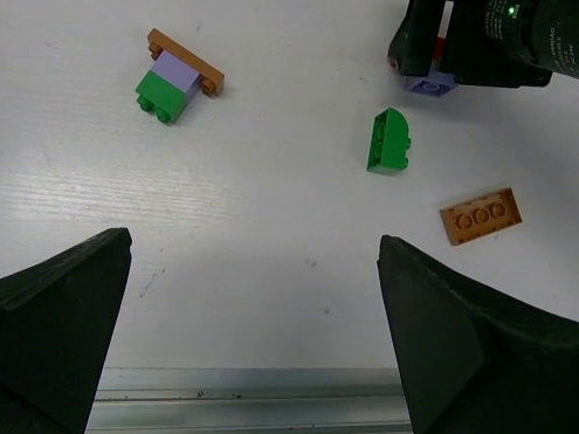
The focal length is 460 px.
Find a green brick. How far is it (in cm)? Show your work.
Location: (391, 140)
Edges: (386, 172), (394, 108)
Size in the image = √((394 - 386)² + (172 - 108)²) = 64 px
Real size ≈ 5.0 cm
Distance = focal length × real size / size in the image = 460 × 5.0 / 64 = 35.9 cm
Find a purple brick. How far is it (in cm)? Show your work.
Location: (178, 73)
Edges: (157, 58), (194, 85)
Size in the image = √((194 - 157)² + (85 - 58)²) = 46 px
Real size ≈ 3.3 cm
Distance = focal length × real size / size in the image = 460 × 3.3 / 46 = 33.0 cm
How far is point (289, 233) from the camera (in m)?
0.370
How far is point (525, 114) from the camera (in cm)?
40.8
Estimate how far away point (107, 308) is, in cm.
13.1
